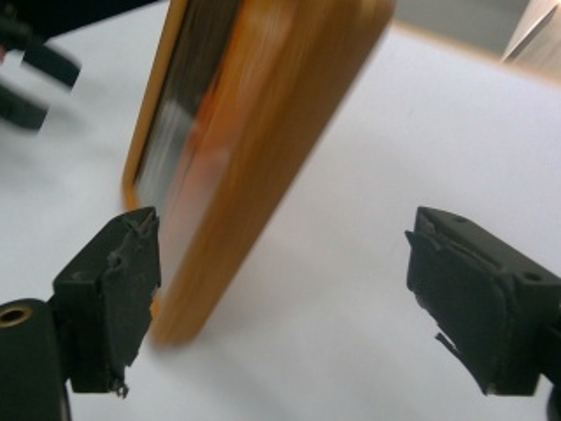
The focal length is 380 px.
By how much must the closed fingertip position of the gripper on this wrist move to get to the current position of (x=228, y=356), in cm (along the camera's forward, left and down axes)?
(7.4, 2.6, 6.6)

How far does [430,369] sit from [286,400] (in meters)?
0.071

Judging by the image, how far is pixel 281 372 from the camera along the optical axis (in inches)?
7.19

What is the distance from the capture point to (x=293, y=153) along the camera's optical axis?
0.122 m

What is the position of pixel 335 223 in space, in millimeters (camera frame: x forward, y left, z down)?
(244, -34, 8)

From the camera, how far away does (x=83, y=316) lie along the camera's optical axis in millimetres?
64

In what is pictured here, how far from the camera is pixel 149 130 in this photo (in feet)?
0.730

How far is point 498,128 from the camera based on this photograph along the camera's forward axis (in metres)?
0.314

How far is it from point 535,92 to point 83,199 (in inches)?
15.18

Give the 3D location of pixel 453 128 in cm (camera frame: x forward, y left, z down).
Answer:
(31.3, -13.6, -6.5)

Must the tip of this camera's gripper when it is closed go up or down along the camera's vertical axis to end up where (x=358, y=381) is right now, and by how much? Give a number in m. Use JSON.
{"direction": "down", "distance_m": 0.074}

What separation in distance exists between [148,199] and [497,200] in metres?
0.222

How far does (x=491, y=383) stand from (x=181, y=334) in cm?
13.9

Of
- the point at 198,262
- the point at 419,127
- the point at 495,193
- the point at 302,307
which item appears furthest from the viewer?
the point at 419,127

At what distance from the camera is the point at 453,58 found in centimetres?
38.9

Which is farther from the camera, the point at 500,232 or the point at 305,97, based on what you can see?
the point at 500,232

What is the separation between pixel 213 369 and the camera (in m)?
0.182

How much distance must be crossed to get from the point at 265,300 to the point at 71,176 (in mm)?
170

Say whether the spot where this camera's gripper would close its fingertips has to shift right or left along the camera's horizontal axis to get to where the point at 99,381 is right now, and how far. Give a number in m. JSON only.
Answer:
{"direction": "left", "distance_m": 0.034}

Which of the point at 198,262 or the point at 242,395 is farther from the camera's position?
the point at 242,395

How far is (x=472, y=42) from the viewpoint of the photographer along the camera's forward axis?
1628 millimetres

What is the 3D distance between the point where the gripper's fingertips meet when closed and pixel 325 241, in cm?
12.5

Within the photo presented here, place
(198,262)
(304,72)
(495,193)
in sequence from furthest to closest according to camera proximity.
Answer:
(495,193) → (198,262) → (304,72)

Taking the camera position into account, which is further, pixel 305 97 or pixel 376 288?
pixel 376 288

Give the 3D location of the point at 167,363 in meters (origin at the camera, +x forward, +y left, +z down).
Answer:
(0.183, 0.056, 0.075)

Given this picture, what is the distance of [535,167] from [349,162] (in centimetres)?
13.1

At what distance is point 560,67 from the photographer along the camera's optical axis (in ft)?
5.524
